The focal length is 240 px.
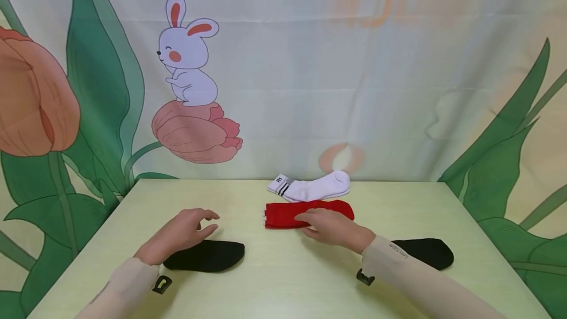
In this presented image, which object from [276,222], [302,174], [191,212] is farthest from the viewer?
[302,174]

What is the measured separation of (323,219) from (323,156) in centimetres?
29.1

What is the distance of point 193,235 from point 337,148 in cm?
45.8

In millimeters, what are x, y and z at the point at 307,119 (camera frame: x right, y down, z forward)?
(48, -113, 626)

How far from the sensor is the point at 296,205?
26.15 inches

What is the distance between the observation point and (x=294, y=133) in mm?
651

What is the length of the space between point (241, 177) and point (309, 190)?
0.224 m

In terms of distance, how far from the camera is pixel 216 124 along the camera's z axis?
622mm

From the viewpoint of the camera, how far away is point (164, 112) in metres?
0.597

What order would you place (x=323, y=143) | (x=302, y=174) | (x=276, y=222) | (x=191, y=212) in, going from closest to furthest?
(x=191, y=212), (x=276, y=222), (x=323, y=143), (x=302, y=174)

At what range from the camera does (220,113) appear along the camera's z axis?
1.979 feet

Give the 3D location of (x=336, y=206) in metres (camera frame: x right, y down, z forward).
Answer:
(0.133, 0.153, 0.671)

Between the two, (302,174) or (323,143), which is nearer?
(323,143)

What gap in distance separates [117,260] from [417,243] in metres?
0.668

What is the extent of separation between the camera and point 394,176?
0.787 meters

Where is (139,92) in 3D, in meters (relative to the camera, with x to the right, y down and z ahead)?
(-0.353, -0.174, 0.559)

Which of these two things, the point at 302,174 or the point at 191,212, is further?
the point at 302,174

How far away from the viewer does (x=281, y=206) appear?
65.2cm

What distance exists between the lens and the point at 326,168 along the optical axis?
0.760m

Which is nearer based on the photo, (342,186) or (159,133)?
(159,133)

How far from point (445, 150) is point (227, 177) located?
2.186 ft

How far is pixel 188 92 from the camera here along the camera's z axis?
558 millimetres

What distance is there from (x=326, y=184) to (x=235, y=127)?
32.3cm
